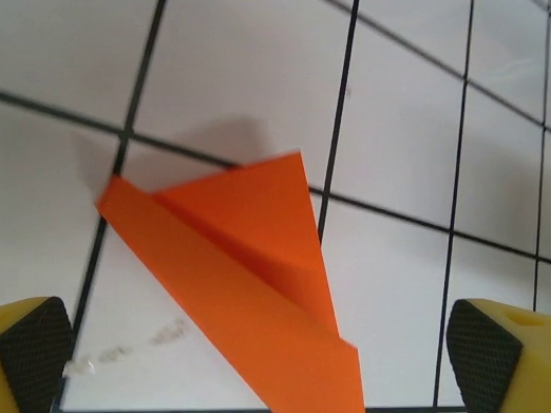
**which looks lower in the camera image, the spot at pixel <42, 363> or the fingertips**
The spot at pixel <42, 363>

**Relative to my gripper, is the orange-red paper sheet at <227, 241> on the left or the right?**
Left

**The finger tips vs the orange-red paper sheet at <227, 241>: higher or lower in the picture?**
Lower

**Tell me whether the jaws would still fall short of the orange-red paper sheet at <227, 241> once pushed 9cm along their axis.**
No

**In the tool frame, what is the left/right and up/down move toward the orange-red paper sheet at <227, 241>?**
Left 1.2cm and down 2.7cm

